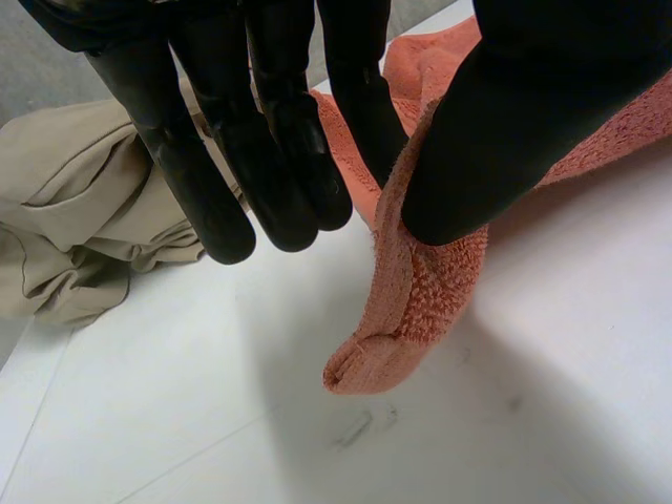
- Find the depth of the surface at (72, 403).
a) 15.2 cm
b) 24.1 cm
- b
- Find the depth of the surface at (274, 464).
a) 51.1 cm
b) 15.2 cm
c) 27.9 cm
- b
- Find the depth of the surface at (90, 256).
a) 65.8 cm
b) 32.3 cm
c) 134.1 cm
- b
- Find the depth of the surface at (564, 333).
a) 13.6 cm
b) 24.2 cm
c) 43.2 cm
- a
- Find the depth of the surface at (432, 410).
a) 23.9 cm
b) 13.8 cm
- b
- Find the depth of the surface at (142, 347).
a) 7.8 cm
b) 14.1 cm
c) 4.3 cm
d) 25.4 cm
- d
